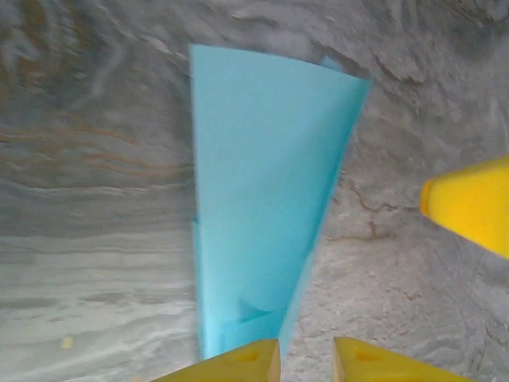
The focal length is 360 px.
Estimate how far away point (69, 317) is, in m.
0.117
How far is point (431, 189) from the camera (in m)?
0.145
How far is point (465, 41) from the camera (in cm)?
23.3
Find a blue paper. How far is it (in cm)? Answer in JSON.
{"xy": [274, 117], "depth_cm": 15.2}
